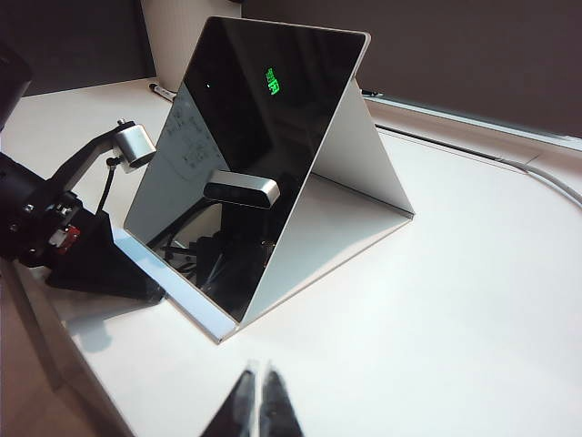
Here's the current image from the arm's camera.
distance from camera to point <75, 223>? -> About 30 centimetres.
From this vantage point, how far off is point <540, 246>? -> About 42 centimetres.
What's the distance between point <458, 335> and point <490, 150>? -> About 42 centimetres.
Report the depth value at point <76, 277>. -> About 30 centimetres.
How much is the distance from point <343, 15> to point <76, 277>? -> About 78 centimetres.
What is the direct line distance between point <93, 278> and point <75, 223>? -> About 4 centimetres.
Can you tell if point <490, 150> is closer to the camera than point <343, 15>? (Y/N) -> Y.
